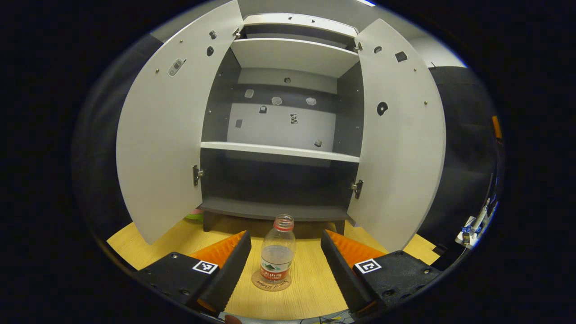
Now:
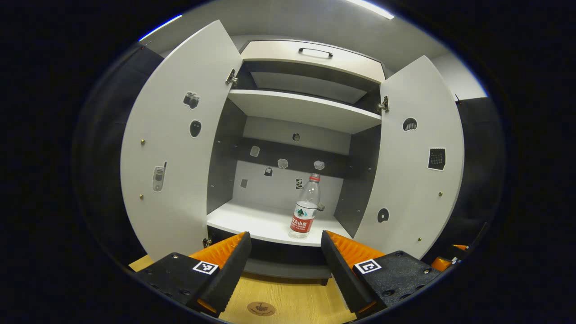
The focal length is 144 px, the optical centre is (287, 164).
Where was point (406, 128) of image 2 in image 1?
[376, 51]
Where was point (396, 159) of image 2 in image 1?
[375, 71]
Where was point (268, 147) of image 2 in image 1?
[262, 90]
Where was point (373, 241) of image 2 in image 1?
[381, 136]
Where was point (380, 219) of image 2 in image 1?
[379, 115]
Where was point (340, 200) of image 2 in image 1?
[336, 135]
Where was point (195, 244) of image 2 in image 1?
[186, 162]
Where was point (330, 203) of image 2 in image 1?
[327, 138]
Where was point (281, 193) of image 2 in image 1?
[277, 130]
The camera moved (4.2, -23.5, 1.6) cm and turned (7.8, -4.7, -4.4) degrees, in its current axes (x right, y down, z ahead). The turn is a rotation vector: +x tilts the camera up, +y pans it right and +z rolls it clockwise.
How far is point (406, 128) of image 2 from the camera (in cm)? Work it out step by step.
Same point in image 1: (376, 51)
Lens distortion: too large to triangulate
Depth ≈ 23.6 cm
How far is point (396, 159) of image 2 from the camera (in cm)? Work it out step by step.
Same point in image 1: (375, 71)
Lens distortion: too large to triangulate
Depth ≈ 26.8 cm
